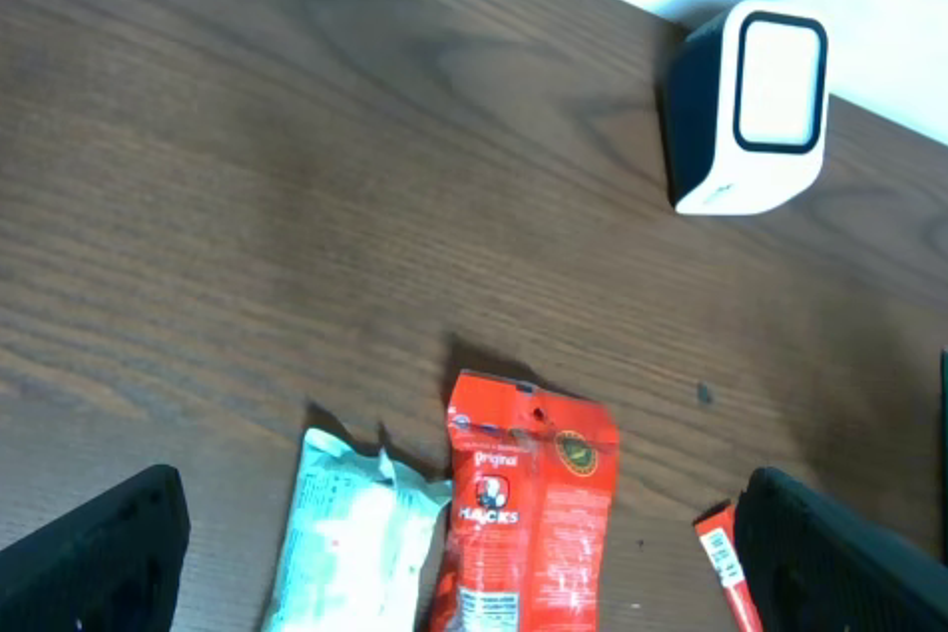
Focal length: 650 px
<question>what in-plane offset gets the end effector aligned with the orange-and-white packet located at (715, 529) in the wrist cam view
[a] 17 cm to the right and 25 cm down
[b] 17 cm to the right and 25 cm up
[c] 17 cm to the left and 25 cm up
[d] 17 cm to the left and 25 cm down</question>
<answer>a</answer>
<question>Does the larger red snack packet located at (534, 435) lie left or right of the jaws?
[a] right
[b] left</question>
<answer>a</answer>
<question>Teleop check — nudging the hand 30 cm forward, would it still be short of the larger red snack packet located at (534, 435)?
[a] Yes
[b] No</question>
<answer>b</answer>
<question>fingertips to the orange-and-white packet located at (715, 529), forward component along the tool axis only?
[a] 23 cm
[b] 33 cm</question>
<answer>a</answer>
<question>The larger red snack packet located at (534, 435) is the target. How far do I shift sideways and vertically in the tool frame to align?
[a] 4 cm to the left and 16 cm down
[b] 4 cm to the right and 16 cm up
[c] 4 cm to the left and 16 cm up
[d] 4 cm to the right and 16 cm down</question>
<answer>d</answer>
